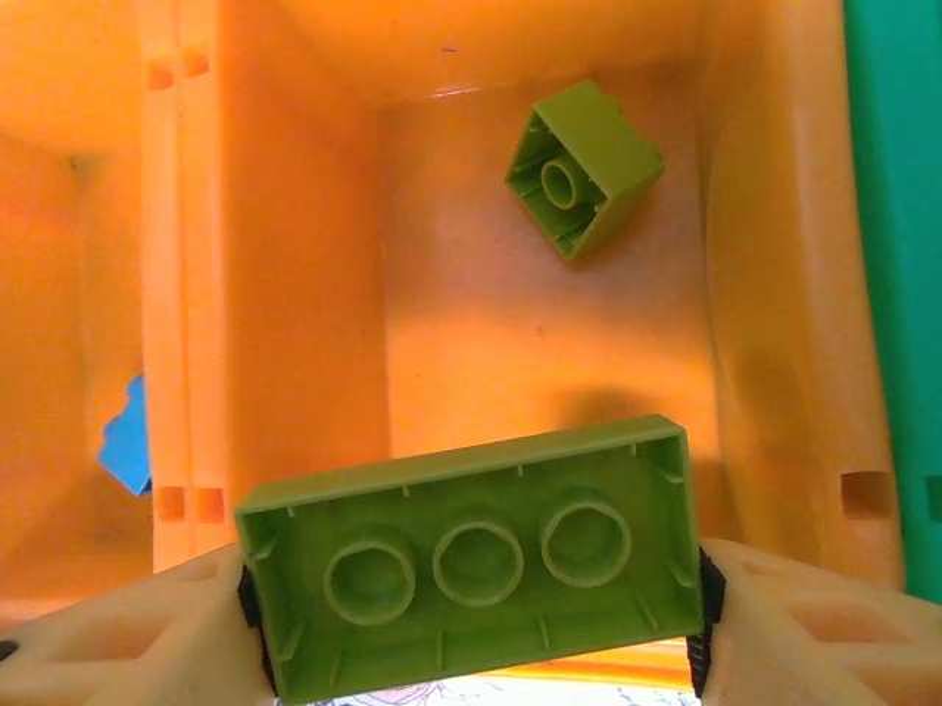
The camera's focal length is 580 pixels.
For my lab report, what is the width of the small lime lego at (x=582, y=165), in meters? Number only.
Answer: 0.036
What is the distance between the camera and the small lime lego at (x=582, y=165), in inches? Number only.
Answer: 5.5
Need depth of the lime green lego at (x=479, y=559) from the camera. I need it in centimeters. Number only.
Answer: 8.2
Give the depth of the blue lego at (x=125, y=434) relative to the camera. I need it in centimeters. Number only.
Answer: 17.0
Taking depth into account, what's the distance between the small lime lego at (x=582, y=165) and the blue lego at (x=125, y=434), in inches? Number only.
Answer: 6.0
